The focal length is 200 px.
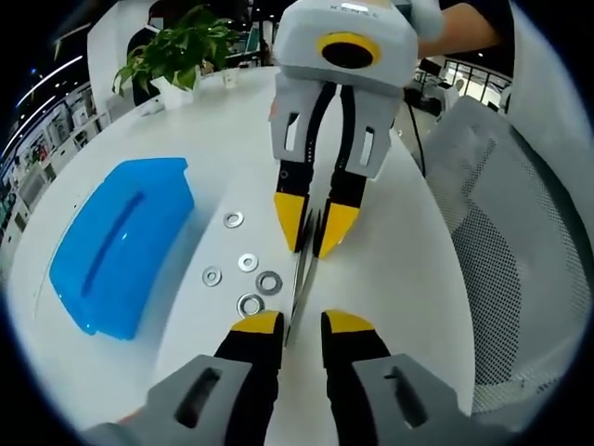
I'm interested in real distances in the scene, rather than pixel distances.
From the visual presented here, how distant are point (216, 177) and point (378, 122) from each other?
0.187 meters

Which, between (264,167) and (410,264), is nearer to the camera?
(410,264)

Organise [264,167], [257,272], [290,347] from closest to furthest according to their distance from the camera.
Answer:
1. [290,347]
2. [257,272]
3. [264,167]

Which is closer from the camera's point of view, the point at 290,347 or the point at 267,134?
the point at 290,347

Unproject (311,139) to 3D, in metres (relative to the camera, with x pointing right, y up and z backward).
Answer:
(0.007, 0.057, -0.122)

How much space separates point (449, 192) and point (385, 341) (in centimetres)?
23.4

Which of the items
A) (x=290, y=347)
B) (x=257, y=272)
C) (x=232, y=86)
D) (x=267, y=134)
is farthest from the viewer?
(x=232, y=86)

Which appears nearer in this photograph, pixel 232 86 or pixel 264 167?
pixel 264 167

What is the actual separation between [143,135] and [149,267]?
428mm

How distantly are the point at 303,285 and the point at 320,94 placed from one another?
0.439 ft

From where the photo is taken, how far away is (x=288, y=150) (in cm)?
12.1

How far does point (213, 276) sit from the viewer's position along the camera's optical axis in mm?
140

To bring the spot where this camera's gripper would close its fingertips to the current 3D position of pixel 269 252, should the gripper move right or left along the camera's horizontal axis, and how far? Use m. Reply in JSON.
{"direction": "left", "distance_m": 0.029}

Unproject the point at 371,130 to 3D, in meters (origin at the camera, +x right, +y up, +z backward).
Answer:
(0.046, 0.062, -0.112)

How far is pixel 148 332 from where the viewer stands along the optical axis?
0.331 ft

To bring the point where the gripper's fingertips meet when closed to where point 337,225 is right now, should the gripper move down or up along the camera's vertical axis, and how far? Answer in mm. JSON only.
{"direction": "up", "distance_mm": 58}

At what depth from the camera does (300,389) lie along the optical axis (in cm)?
9.2

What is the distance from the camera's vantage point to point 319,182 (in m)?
0.218

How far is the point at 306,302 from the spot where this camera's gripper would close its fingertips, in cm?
1.8

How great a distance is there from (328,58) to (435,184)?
0.893 ft

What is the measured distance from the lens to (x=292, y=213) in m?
0.136

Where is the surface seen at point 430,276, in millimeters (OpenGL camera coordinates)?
(118, -47, -147)

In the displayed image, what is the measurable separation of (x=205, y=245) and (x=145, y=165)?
121mm

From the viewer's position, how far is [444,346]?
105mm

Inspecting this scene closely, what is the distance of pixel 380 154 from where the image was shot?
11.6cm

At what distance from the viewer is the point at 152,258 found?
5.00 inches

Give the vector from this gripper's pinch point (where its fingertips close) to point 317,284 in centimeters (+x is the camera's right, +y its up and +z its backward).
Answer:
(0.9, 1.4, -2.6)
